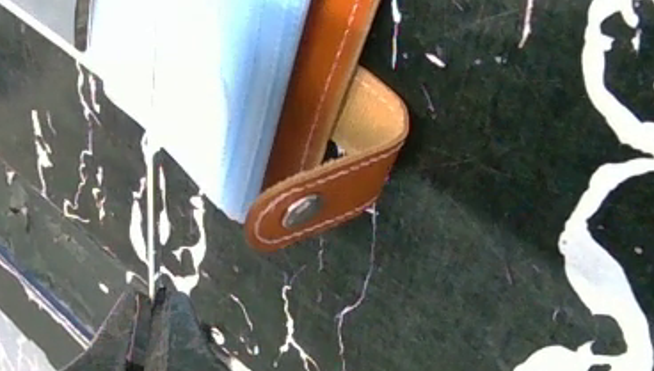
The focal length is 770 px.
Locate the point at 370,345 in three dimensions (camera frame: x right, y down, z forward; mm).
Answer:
(11, 43, 212)

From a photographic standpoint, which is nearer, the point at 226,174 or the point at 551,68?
the point at 551,68

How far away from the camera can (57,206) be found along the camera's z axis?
0.315 m

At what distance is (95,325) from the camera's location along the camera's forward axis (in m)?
0.346

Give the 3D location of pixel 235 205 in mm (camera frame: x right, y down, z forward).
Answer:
(-23, 5, 193)

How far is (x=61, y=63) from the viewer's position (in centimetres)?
26.5

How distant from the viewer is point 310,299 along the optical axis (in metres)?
0.223

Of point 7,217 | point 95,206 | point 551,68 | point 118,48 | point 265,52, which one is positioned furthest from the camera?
point 7,217

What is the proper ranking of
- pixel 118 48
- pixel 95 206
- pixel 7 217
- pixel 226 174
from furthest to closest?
pixel 7 217, pixel 95 206, pixel 118 48, pixel 226 174

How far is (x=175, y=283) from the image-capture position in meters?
0.272

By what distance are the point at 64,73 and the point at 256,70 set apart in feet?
0.408

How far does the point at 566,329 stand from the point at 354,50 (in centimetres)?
7.2

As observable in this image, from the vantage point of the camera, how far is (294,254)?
0.721ft

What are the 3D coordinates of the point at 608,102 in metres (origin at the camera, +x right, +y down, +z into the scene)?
(0.048, -0.014, 0.144)

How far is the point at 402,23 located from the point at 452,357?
0.082 metres

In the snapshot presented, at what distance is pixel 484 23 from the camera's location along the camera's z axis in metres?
0.153

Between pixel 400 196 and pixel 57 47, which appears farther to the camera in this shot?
pixel 57 47

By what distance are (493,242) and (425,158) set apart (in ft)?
0.075

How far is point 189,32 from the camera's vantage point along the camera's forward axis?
0.612 feet

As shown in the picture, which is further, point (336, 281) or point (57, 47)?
point (57, 47)

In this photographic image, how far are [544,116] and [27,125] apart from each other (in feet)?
0.731

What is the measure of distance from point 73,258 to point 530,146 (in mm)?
232

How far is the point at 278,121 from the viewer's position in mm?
179
